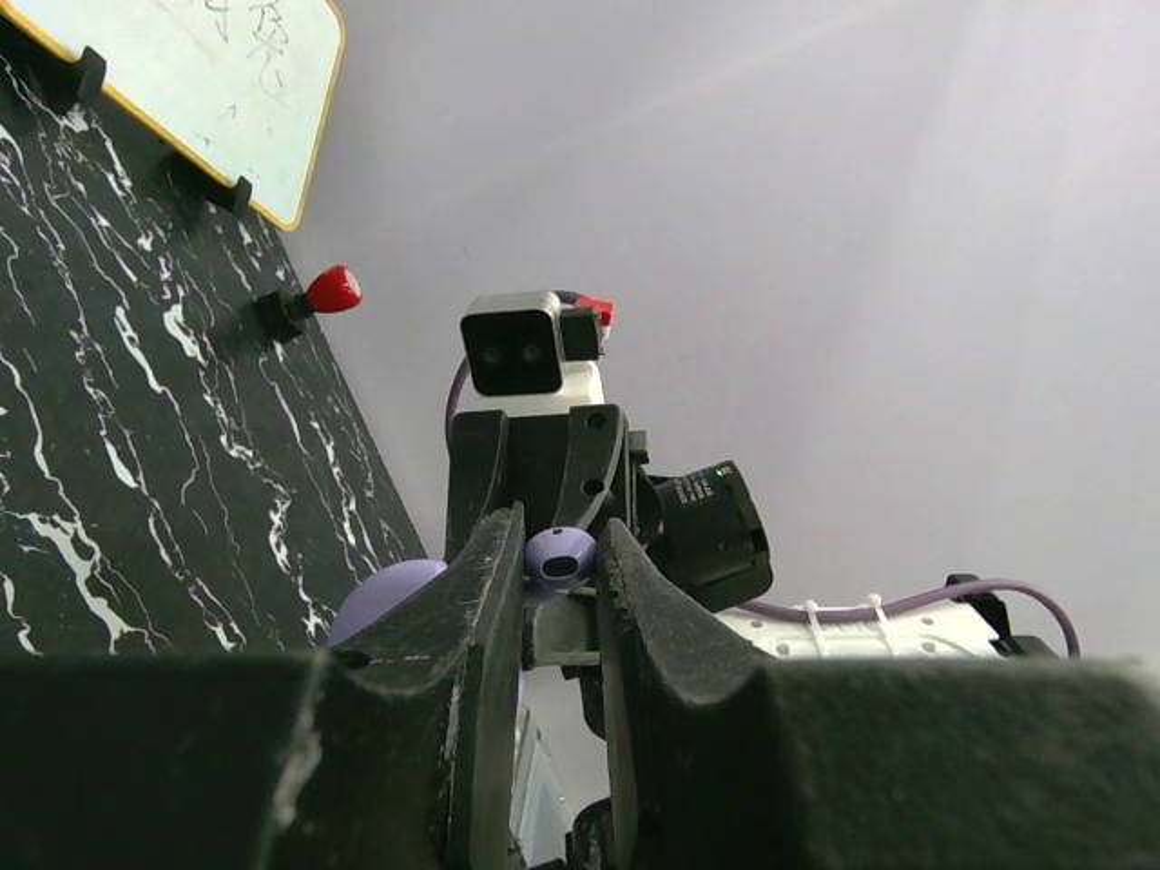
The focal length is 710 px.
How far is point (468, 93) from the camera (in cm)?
68.9
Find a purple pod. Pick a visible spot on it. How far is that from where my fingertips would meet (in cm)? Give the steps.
Where the fingertips would meet: pixel (558, 530), depth: about 14.9 cm
Purple pod: pixel (388, 588), depth: about 18.2 cm
Forward = object depth - fingertip depth = 18.2 - 14.9 = 3.3 cm
Right of the fingertips: about -4.4 cm
Down from the fingertips: about 1.9 cm
Straight-line distance = sqrt(forward^2 + right^2 + down^2) = sqrt(3.3^2 + (-4.4)^2 + 1.9^2) = 5.8 cm
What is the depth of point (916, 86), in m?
0.648
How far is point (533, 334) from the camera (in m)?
0.302
